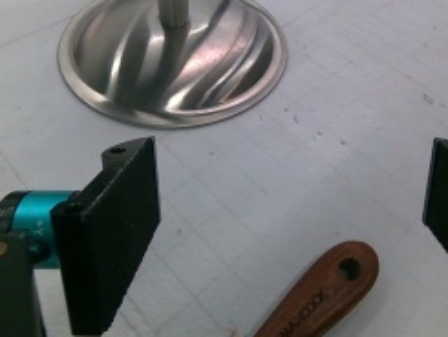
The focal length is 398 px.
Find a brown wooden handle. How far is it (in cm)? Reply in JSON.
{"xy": [310, 303], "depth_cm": 15.9}
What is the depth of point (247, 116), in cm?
23.4
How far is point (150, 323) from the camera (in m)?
0.161
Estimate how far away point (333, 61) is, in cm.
27.2
